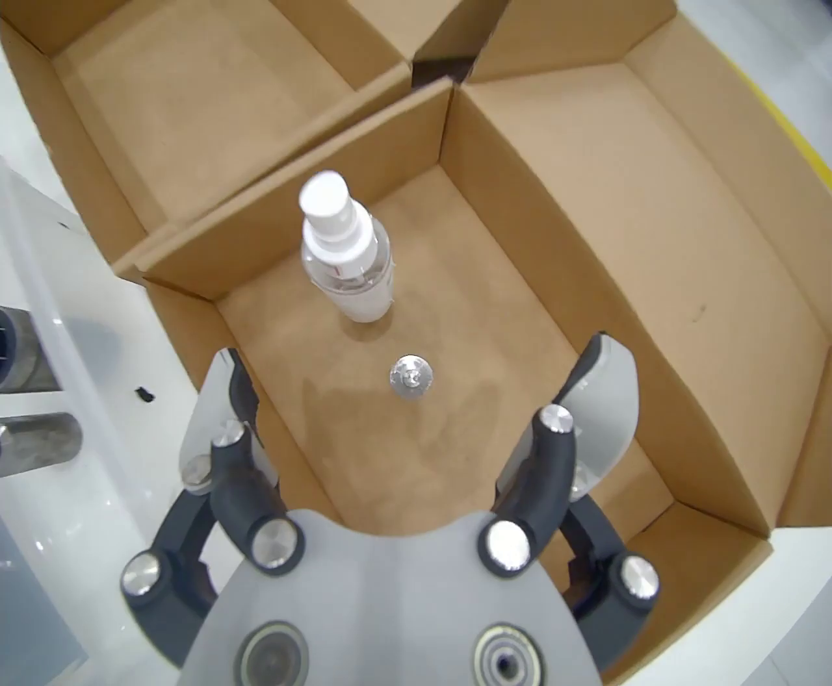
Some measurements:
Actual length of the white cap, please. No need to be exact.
Approximately 2cm.

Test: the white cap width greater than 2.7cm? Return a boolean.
False

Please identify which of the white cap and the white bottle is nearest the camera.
The white cap.

